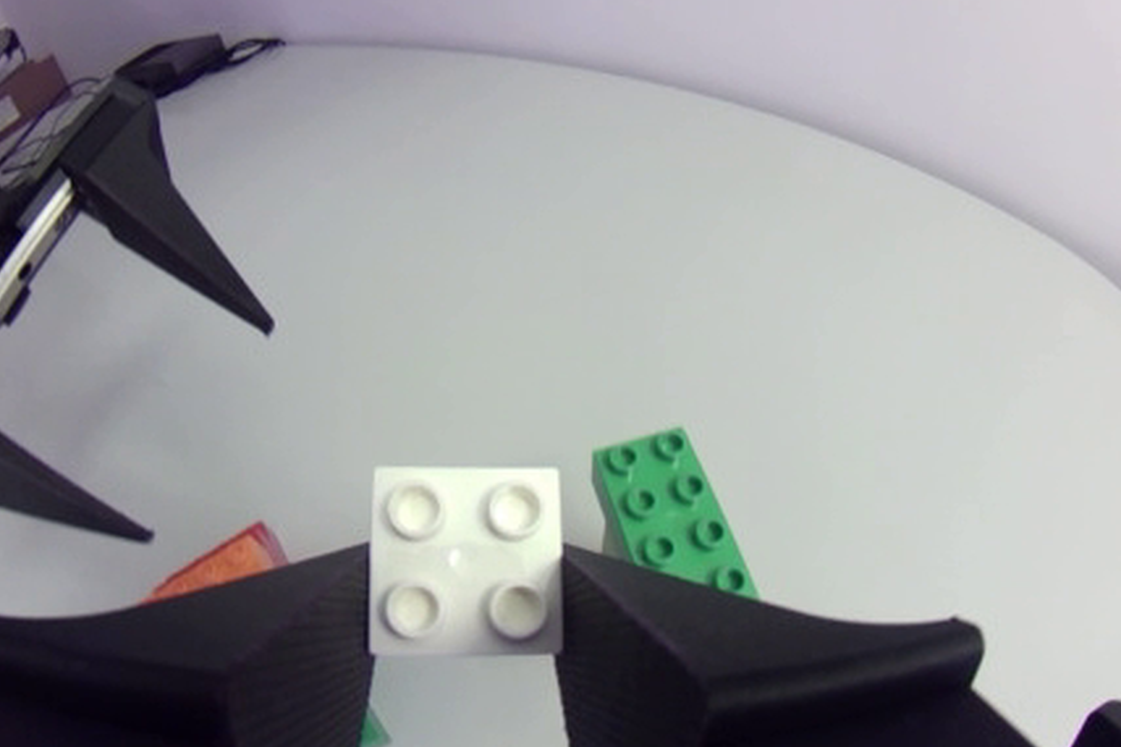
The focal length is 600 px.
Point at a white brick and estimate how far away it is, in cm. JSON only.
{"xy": [464, 525], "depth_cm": 9.7}
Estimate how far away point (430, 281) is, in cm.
40.1
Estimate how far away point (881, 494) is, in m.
0.26
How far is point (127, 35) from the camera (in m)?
1.13
